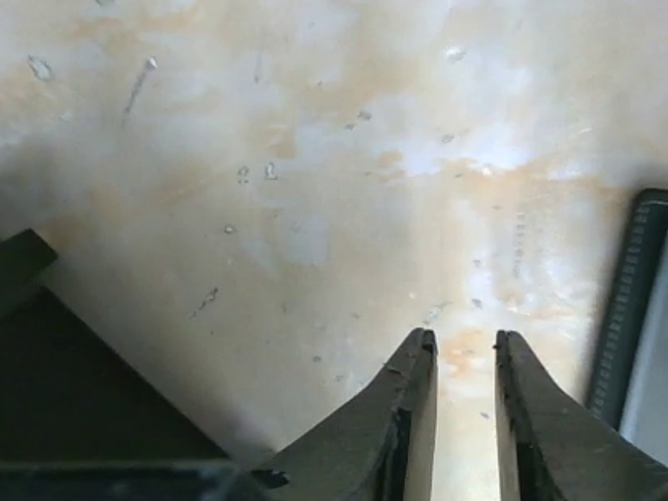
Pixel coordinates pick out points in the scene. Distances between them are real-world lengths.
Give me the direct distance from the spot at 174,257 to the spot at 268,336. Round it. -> Approximately 3 cm
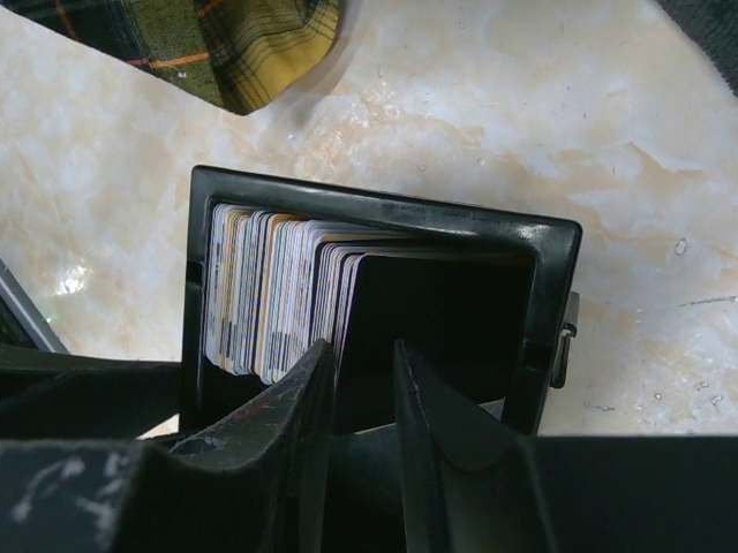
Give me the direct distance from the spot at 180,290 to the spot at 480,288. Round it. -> Approximately 19 cm
